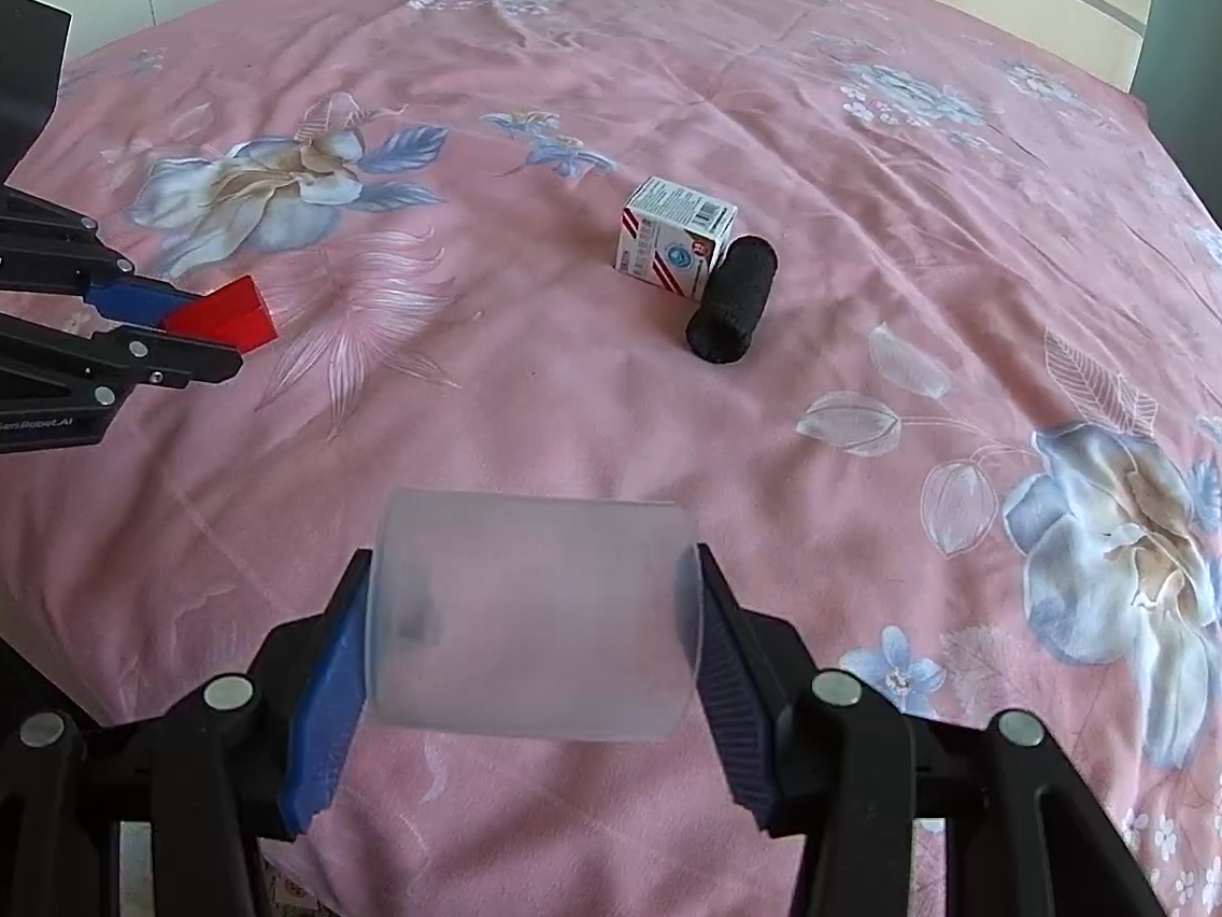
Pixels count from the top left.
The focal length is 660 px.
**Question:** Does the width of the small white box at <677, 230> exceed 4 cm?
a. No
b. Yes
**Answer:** b. Yes

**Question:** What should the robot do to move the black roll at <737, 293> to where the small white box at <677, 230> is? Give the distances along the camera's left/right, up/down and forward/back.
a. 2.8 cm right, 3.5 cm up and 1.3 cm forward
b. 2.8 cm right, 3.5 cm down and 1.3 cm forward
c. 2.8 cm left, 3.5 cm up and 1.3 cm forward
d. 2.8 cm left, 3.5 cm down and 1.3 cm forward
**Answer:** c. 2.8 cm left, 3.5 cm up and 1.3 cm forward

